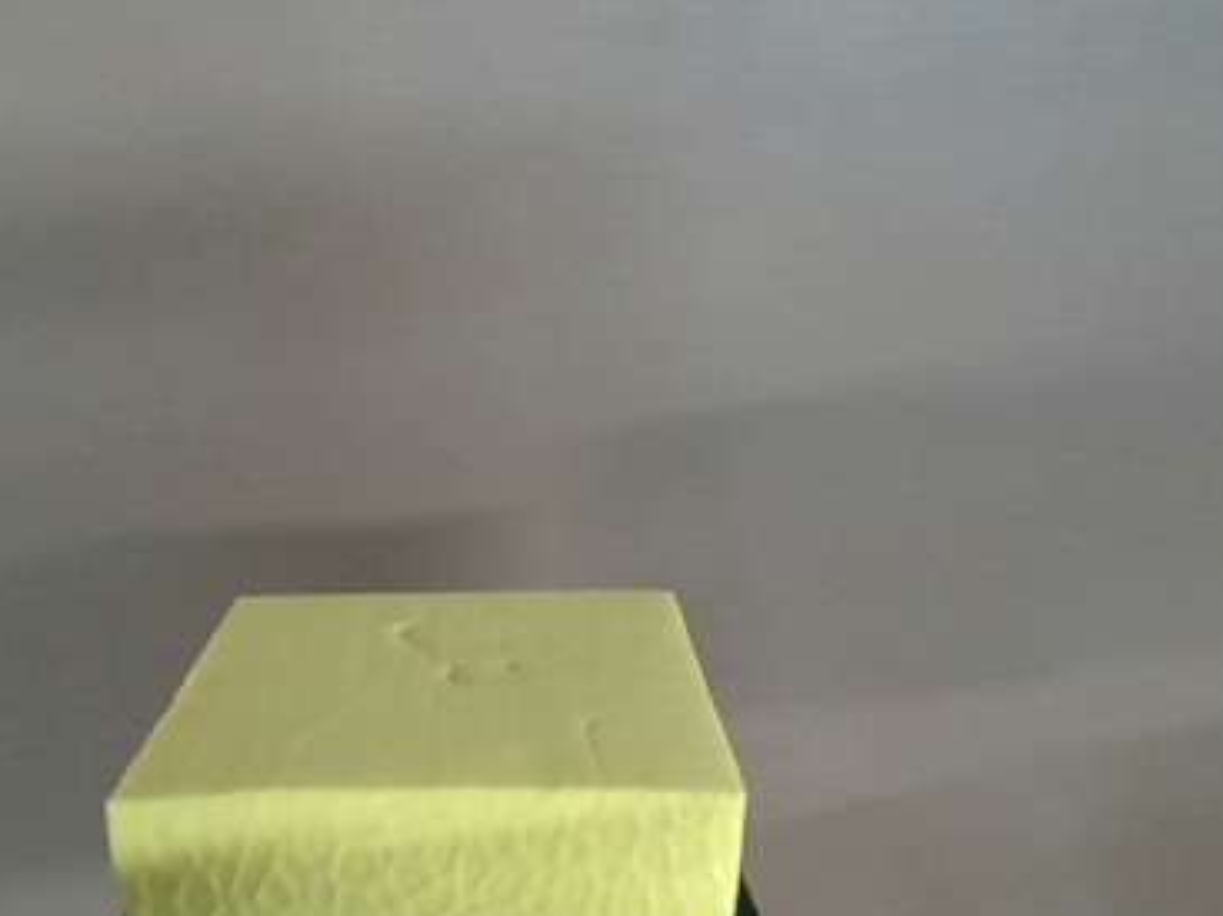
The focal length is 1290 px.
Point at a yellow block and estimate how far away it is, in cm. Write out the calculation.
Location: (428, 834)
Edge pixels: (124, 906), (731, 906)
Size in the image = 731 - 124 = 607 px
True size ≈ 5.7 cm
Depth = focal length * true size / size in the image = 1290 * 5.7 / 607 = 12.1 cm
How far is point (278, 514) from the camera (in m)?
0.250
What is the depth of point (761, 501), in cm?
25.5
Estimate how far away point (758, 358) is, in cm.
24.8
